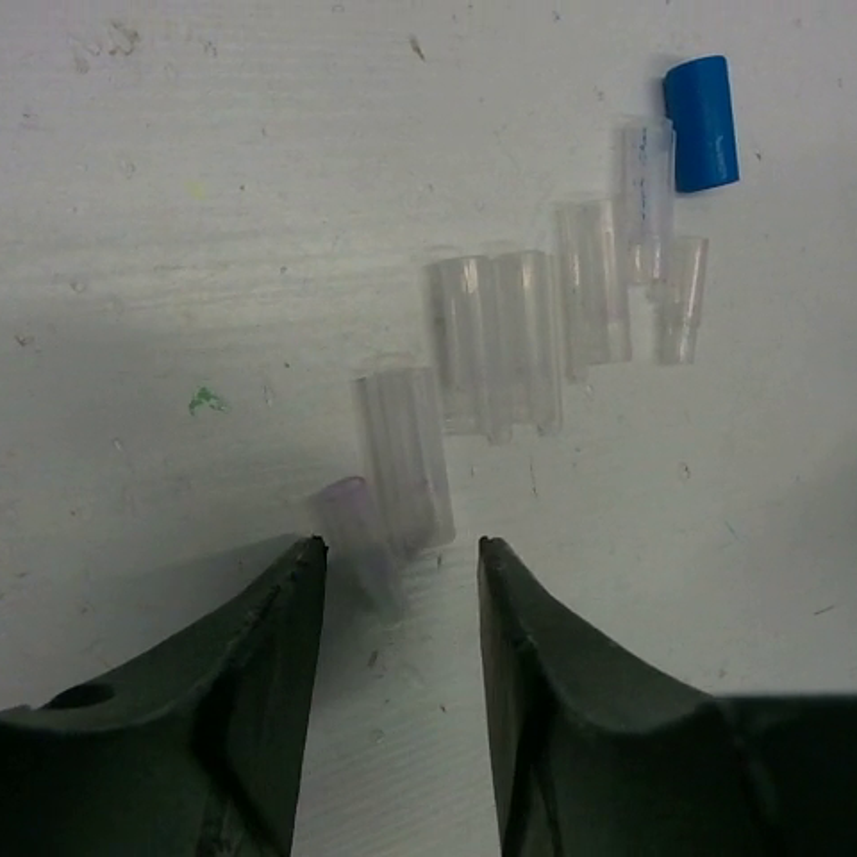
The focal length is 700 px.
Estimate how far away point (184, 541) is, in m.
0.140
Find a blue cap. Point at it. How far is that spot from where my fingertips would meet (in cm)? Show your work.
Where the fingertips would meet: pixel (410, 549), depth ~ 14.8 cm
Blue cap: pixel (697, 88), depth ~ 17.3 cm
Forward = object depth - fingertip depth = 17.3 - 14.8 = 2.5 cm
Right of the fingertips ~ 7.0 cm
Down from the fingertips ~ -11.1 cm
Distance = sqrt(forward**2 + right**2 + down**2) = sqrt(2.5**2 + 7.0**2 + (-11.1)**2) = 13.4 cm
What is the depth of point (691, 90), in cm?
17.4
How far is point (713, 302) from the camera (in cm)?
19.6
